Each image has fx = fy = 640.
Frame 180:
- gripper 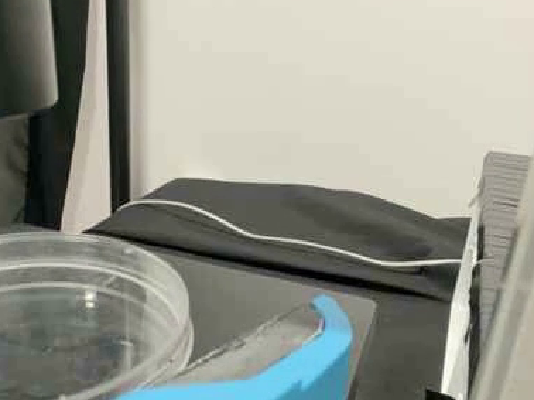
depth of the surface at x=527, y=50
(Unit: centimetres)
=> 75.7 cm
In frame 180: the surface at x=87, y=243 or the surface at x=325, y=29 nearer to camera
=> the surface at x=87, y=243
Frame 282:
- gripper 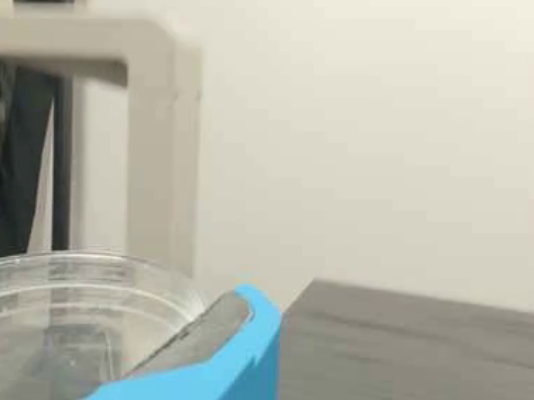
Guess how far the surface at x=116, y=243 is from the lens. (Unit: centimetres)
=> 111.6 cm
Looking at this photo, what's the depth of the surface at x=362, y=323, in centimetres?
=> 65.3 cm
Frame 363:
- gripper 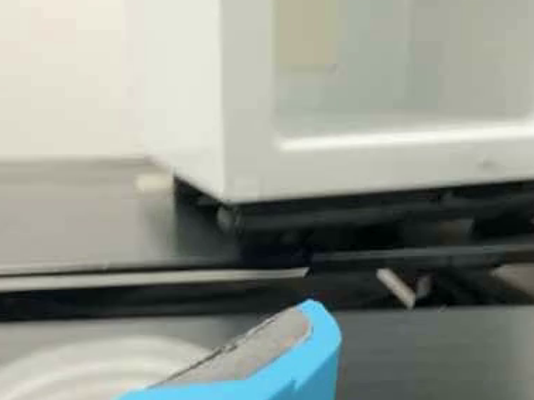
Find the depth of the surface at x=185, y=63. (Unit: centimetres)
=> 46.4 cm
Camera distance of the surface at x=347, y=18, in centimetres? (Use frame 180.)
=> 81.1 cm
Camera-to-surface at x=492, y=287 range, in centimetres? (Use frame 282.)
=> 89.5 cm
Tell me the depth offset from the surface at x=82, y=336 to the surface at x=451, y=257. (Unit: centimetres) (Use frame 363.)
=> 16.9 cm
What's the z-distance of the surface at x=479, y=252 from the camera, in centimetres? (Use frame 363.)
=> 44.7 cm
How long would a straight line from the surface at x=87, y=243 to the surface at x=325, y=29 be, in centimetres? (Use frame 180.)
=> 67.7 cm
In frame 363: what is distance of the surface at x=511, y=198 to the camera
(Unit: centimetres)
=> 47.4 cm
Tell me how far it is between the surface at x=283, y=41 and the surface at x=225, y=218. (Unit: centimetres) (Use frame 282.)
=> 28.0 cm
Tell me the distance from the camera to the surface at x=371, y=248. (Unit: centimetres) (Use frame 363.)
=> 44.7 cm
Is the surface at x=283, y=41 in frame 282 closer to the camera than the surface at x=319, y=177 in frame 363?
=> no
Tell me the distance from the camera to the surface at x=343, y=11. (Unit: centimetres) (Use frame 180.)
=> 80.9 cm
